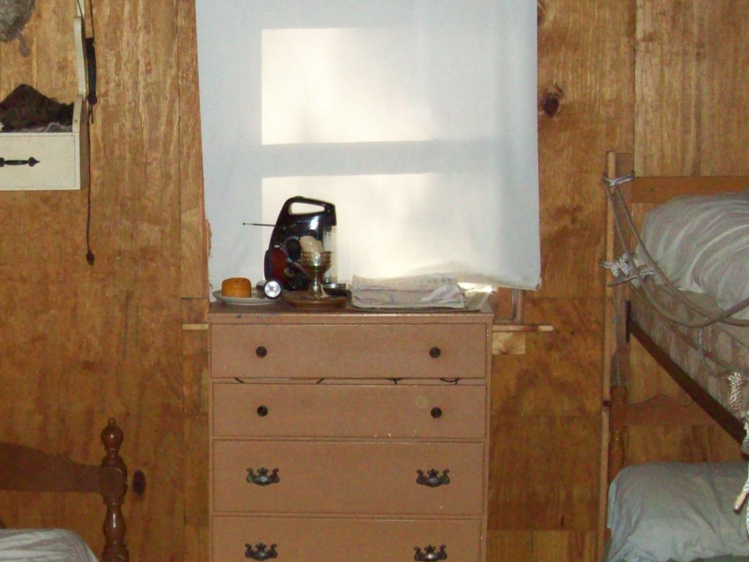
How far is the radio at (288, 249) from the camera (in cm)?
441.8
